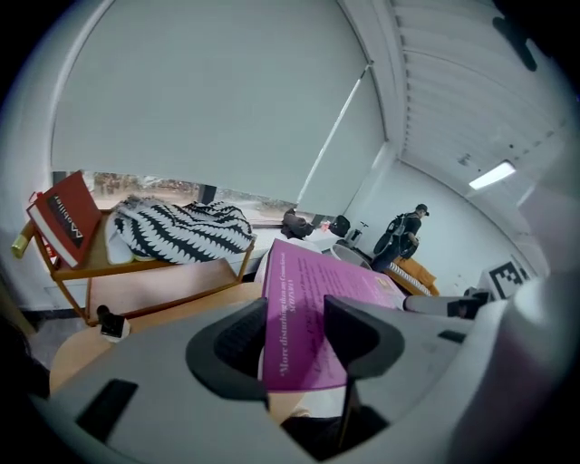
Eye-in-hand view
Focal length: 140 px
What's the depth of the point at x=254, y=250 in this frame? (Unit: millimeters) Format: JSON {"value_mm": 1005}
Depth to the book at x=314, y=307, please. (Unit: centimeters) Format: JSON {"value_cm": 11.4}
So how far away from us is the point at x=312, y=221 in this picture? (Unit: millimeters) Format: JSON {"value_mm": 2169}
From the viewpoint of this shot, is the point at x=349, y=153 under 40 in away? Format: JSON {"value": false}
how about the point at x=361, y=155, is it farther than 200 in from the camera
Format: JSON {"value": false}
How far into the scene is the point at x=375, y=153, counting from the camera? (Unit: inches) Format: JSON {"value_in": 83.3}
